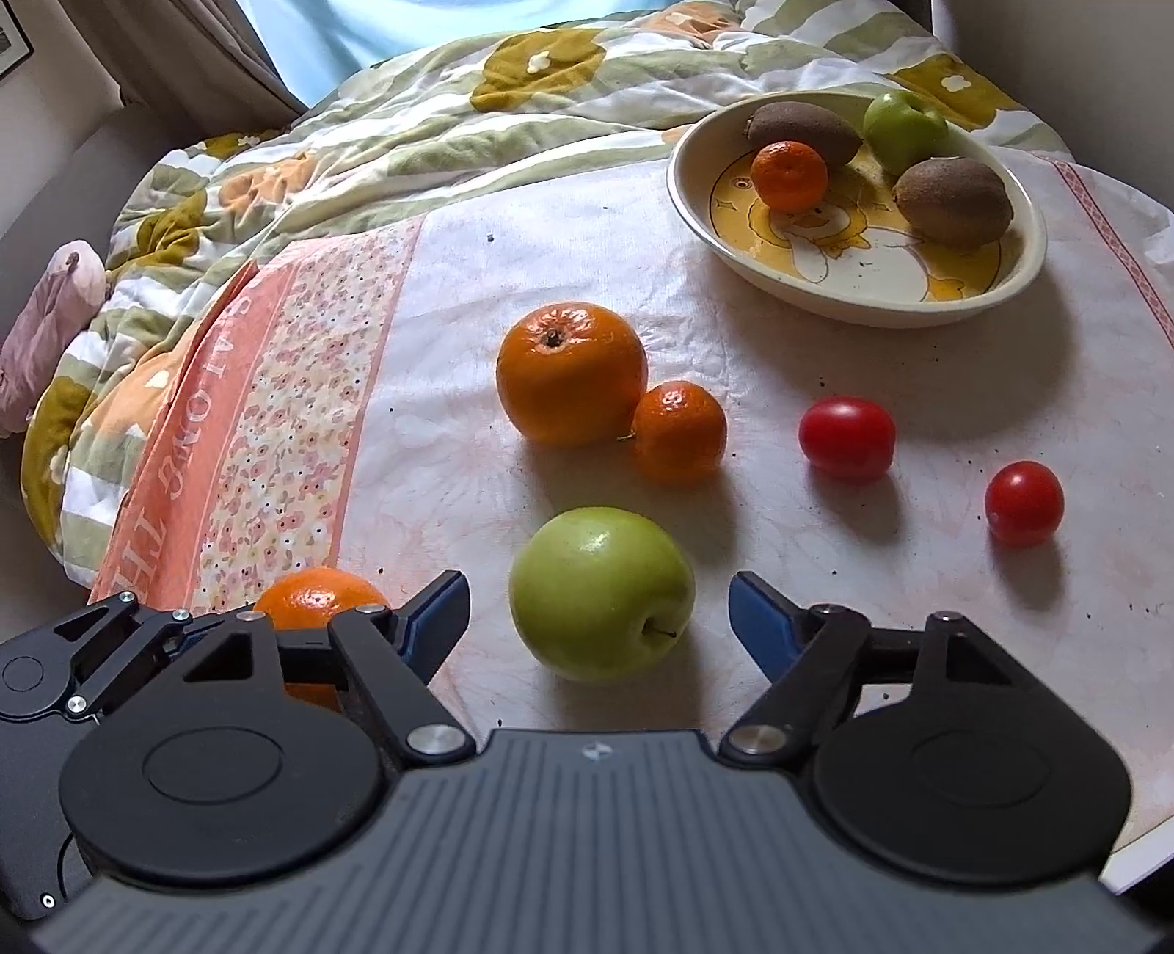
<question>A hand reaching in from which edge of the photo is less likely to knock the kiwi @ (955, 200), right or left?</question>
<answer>left</answer>
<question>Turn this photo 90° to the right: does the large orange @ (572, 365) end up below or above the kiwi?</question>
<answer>above</answer>
